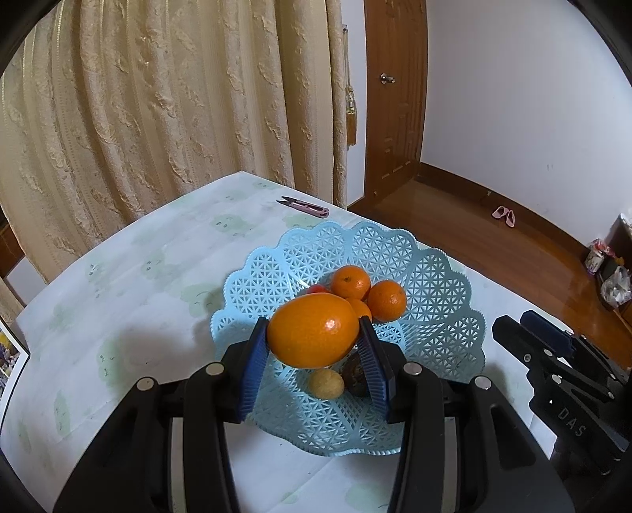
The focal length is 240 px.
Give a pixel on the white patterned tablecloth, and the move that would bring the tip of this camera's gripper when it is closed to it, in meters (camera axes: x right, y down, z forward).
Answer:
(119, 291), offset (-0.277, 0.010, 0.132)

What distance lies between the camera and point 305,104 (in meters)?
0.716

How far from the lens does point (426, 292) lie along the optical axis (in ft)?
0.706

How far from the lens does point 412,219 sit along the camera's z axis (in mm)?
1649

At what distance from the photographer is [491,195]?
1.712m

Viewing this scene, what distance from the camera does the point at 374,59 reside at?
0.998 meters

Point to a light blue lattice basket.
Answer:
(442, 316)

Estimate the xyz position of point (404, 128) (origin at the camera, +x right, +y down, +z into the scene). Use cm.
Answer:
(71.1, -102.6, 160.5)

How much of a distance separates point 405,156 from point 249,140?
1583 mm

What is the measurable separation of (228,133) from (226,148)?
0.176 feet

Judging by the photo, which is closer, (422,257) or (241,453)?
(241,453)

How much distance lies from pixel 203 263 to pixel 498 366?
363 mm

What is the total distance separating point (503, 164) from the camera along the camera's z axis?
1.488 metres

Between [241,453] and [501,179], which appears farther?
[501,179]

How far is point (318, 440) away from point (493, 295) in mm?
250

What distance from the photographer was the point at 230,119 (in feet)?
2.009

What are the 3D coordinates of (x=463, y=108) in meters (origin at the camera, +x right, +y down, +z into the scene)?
(1.280, -1.294, 1.479)

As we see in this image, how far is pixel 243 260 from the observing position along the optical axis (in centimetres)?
29.8

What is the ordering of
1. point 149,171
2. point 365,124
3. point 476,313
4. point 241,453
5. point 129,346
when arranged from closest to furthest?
point 241,453 < point 476,313 < point 129,346 < point 149,171 < point 365,124
